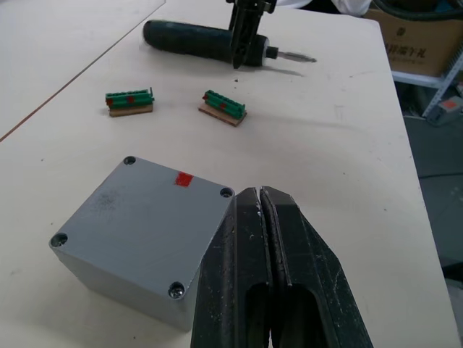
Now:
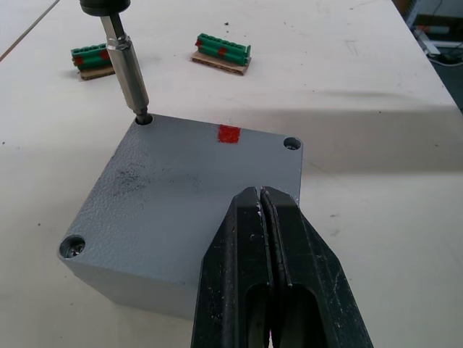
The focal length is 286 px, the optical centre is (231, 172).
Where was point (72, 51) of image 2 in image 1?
[106, 94]
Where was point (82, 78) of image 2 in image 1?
[110, 115]
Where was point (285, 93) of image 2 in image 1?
[266, 146]
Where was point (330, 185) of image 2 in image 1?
hidden
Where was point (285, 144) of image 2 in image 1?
[222, 192]
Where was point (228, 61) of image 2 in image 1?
[227, 114]
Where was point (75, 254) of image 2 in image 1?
[60, 245]
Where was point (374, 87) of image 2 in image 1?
[347, 150]
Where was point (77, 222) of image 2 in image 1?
[65, 225]
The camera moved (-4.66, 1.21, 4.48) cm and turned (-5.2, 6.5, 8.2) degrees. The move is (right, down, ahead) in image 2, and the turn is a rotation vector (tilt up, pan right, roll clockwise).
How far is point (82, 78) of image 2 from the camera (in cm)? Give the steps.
In image 1: (110, 115)
Lens distortion: small
Without the rotation = (110, 115) rotated by (5.2, -6.5, -8.2) degrees = (57, 105)
Disparity in y = 105 - 78 = 27 px
Pixels from centre = 105 - 172 = -67 px
Depth = (focal length · move down - pixels from centre · move ahead) / disparity = (286 · 1.21 - (-67) · 4.48) / 27 = (346.06 - (-300.16)) / 27 = 646.22 / 27 = 23.9 cm
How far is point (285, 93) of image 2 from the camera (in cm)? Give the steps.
In image 1: (266, 146)
Lens distortion: small
Without the rotation = (266, 146) rotated by (5.2, -6.5, -8.2) degrees = (228, 117)
Disparity in x = 228 - 285 = -57 px
Pixels from centre = 228 - 231 = -3 px
Depth = (focal length · move right - pixels from centre · move ahead) / disparity = (286 · (-4.66) - (-3) · 4.48) / (-57) = (-1332.76 - (-13.44)) / (-57) = -1319.32 / (-57) = 23.1 cm
